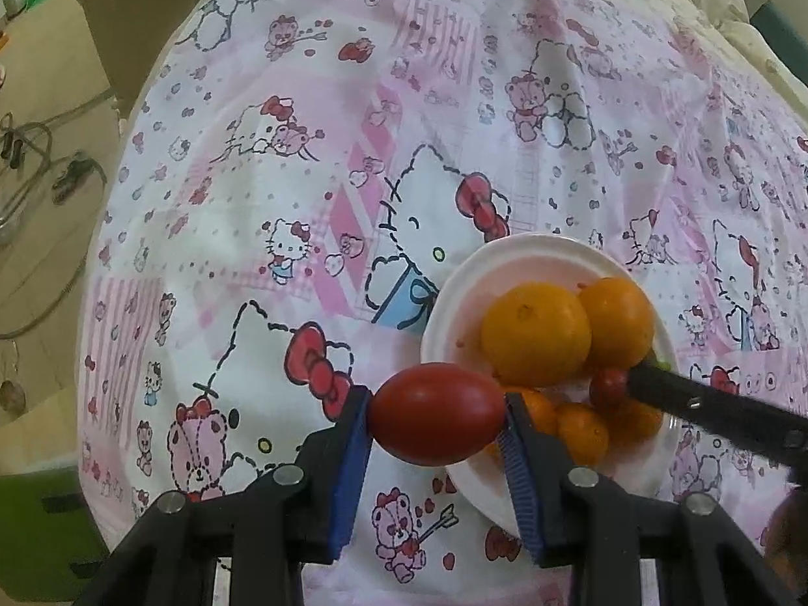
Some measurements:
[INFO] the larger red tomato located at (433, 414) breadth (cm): 3.8
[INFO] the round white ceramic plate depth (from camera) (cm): 25.3
